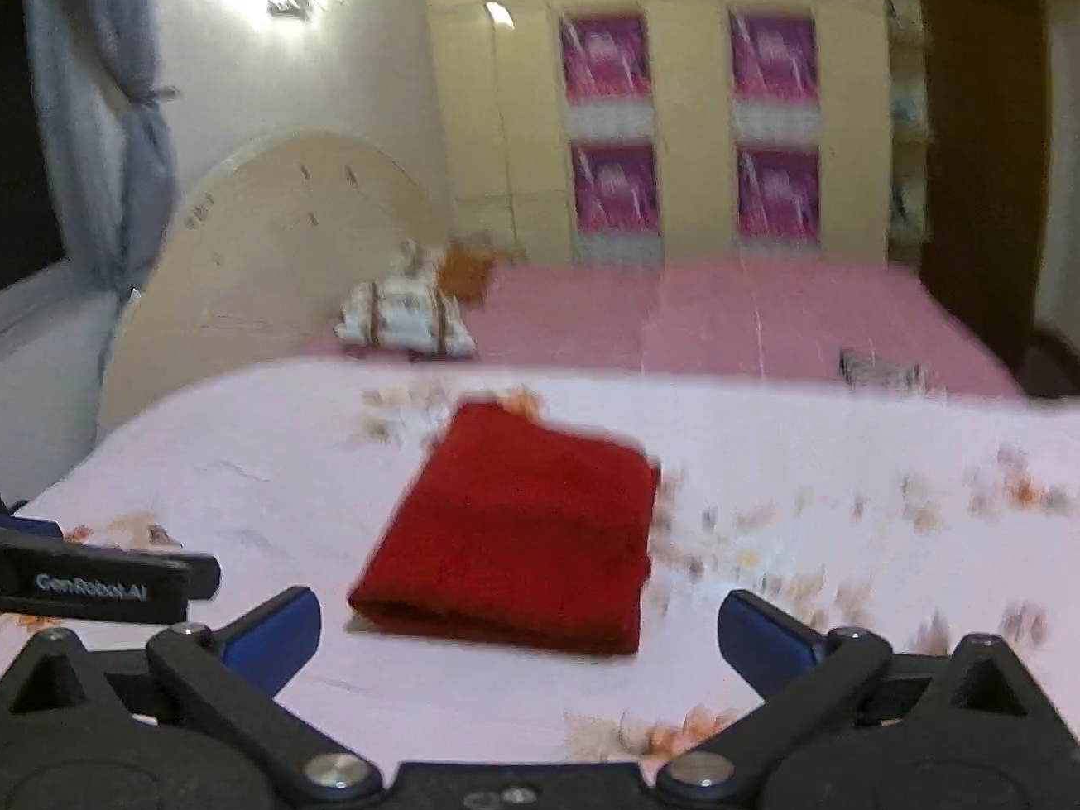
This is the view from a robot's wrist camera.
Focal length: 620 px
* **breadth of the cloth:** 20.6 cm
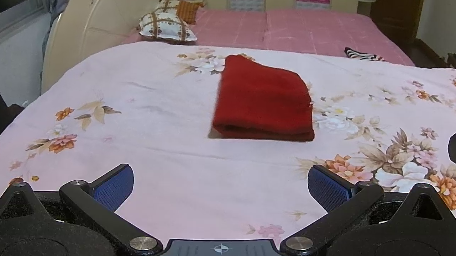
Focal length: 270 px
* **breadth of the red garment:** 21.4 cm
